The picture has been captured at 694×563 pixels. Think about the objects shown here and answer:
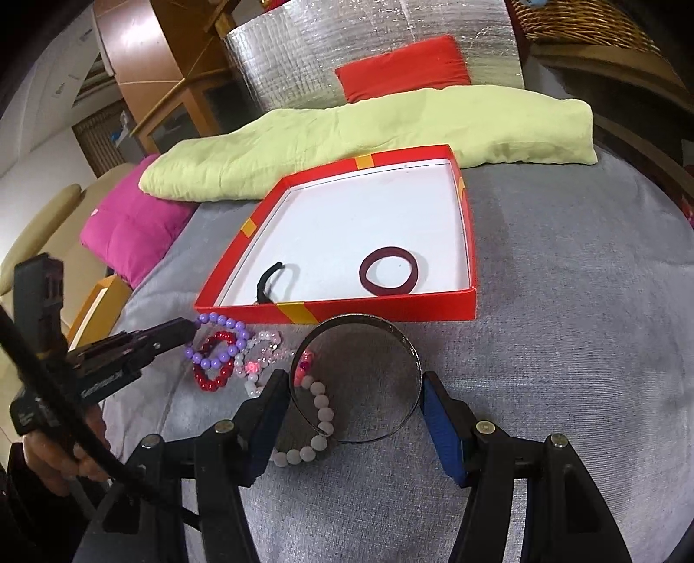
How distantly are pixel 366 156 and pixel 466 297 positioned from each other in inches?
11.20

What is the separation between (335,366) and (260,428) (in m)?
0.100

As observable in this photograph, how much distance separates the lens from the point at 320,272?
24.2 cm

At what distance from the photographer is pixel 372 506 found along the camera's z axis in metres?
0.112

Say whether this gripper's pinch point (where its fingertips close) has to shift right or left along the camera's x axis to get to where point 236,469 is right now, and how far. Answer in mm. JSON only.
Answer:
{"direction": "left", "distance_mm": 35}

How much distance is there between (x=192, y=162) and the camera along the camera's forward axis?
0.397m

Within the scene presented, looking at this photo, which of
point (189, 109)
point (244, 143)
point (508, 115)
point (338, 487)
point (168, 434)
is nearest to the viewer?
point (338, 487)

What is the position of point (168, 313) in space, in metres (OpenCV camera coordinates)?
(-0.257, 0.011, 0.311)

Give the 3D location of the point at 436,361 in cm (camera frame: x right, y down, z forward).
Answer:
(5.2, 3.5, 15.6)

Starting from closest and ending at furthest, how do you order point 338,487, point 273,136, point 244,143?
point 338,487 < point 273,136 < point 244,143

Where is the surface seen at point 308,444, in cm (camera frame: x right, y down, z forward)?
(-2.7, 8.6, 14.6)

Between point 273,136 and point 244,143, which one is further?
point 244,143

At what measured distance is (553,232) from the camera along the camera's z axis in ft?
0.627

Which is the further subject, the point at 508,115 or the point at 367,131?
the point at 367,131

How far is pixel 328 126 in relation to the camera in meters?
0.356

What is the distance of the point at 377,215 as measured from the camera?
0.888ft

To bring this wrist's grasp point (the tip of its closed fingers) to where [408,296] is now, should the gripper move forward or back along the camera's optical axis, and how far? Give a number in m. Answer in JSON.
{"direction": "forward", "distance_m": 0.030}

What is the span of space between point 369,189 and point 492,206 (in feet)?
0.504

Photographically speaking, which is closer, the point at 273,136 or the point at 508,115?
the point at 508,115

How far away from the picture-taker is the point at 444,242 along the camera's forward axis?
0.702ft

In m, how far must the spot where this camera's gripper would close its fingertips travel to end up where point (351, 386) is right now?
0.038

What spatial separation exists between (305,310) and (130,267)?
0.507 metres

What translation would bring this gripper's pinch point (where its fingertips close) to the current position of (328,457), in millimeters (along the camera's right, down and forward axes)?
(-14, 53, 8)

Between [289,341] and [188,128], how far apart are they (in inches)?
40.53

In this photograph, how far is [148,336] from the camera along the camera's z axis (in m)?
0.155

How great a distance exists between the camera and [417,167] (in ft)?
1.053

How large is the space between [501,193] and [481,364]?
0.704 ft
